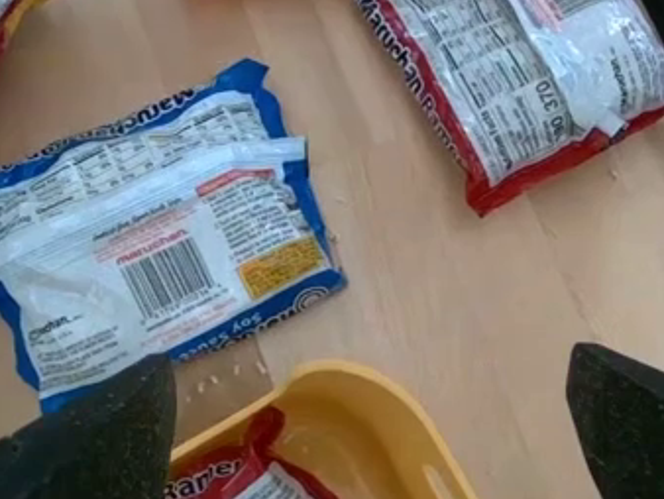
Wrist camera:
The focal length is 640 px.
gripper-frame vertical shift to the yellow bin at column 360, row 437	94 mm down
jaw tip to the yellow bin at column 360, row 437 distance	153 mm
